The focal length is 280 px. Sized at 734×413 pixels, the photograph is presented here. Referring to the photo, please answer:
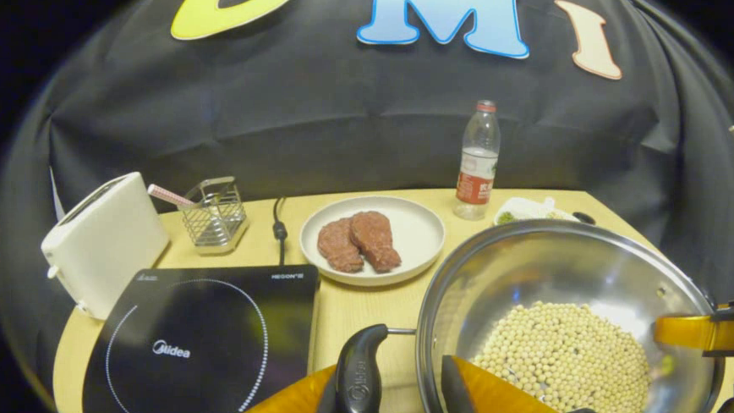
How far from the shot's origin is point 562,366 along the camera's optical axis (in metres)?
0.142

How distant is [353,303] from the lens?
29.5cm

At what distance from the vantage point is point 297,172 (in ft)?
1.840

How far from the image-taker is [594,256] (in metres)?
0.200

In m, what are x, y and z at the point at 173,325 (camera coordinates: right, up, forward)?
(-0.201, -0.123, 0.196)

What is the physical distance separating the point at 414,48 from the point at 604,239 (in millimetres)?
473

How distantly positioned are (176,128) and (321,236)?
44.2 centimetres

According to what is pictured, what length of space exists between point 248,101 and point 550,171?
27.80 inches

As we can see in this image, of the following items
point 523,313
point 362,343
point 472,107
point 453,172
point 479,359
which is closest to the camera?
point 362,343

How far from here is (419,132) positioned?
20.75 inches

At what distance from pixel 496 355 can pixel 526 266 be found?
0.099m

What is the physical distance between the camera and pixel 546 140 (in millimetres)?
518

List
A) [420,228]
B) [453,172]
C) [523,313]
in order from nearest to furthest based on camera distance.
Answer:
[523,313]
[420,228]
[453,172]

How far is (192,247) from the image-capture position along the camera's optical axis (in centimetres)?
42.5

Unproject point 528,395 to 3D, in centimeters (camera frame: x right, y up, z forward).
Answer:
(6.9, -8.9, 7.2)

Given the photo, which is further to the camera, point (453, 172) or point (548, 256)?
point (453, 172)

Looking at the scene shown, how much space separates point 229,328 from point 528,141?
66.0cm

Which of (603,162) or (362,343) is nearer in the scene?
(362,343)

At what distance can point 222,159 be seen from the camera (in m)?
0.526

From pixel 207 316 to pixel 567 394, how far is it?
1.098 feet

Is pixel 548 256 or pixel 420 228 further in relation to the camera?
pixel 420 228

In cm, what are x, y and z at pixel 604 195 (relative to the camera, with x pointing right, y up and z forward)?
(70.9, 7.7, 58.6)

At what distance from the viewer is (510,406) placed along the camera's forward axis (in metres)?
0.067
